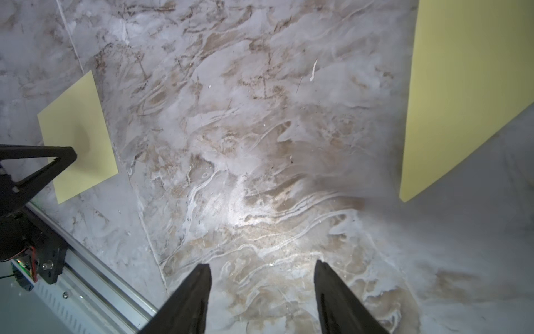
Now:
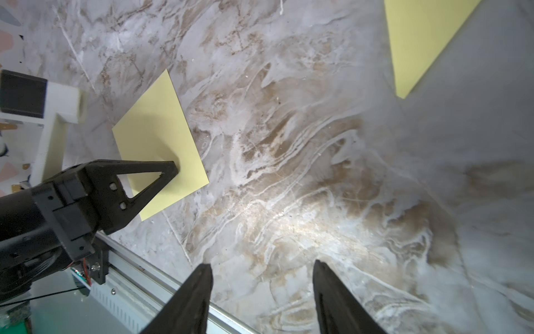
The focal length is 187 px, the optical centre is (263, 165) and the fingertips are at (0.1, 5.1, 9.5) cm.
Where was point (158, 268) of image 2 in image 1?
[126, 282]
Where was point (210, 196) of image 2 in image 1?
[201, 226]
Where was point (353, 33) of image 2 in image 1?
[372, 125]
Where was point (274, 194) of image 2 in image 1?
[268, 244]
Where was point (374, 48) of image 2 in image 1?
[388, 146]
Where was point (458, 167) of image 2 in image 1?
[433, 268]
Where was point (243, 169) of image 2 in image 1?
[242, 211]
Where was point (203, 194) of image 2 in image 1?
[193, 223]
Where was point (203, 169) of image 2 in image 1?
[199, 198]
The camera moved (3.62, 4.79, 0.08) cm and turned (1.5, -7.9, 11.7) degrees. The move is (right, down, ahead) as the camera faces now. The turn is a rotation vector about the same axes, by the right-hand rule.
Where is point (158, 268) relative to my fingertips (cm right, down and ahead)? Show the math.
Match in image 1: (126, 282)
Lens distortion: small
Corrected for the turn = (126, 282) rotated by (-1.5, 7.9, -11.7) degrees = (185, 301)
Shift in y = 301 - 268 = 33 px
Pixels from centre = 301 - 165 = 136 px
Depth = (focal length * move down - pixels from centre * move ahead) / shift = (187 * 4.79 - 136 * 0.08) / 33 = (895.73 - 10.88) / 33 = 884.85 / 33 = 26.8 cm
Right of the camera ~ -15.1 cm
Down from the camera ~ 13.7 cm
From the fingertips = (right, down, depth) - fingertips = (-15.1, 13.7, 26.8) - (0.1, 5.1, 9.5) = (-15.2, 8.6, 17.3) cm
Is that point where the fingertips would close? no
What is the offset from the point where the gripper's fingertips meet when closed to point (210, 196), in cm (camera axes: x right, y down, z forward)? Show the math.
Match in image 1: (201, 226)
Lens distortion: small
Corrected for the turn = (201, 226) rotated by (-1.5, 7.9, -11.7) degrees = (242, 238)
Shift in y = 238 - 196 = 42 px
Pixels from centre = 238 - 165 = 73 px
Depth = (focal length * move down - pixels from centre * move ahead) / shift = (187 * 4.79 - 73 * 0.08) / 42 = (895.73 - 5.84) / 42 = 889.89 / 42 = 21.2 cm
Right of the camera ~ -6.0 cm
Down from the camera ~ 3.2 cm
From the fingertips = (right, down, depth) - fingertips = (-6.0, 3.2, 21.2) - (0.1, 5.1, 9.5) = (-6.1, -1.9, 11.7) cm
Is that point where the fingertips would close? no
